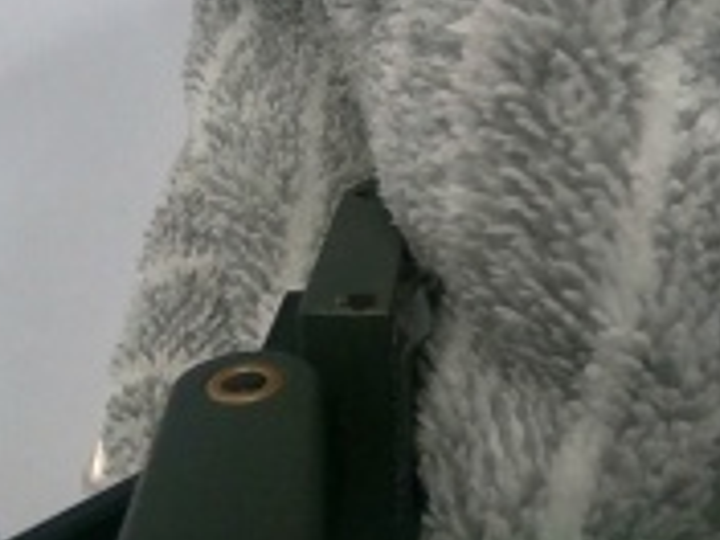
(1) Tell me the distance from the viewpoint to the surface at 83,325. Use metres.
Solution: Roughly 0.148 m.
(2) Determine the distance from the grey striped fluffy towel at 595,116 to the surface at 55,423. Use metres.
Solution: Approximately 0.100 m.
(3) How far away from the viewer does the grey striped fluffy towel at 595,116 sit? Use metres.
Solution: The grey striped fluffy towel at 595,116 sits about 0.077 m away.
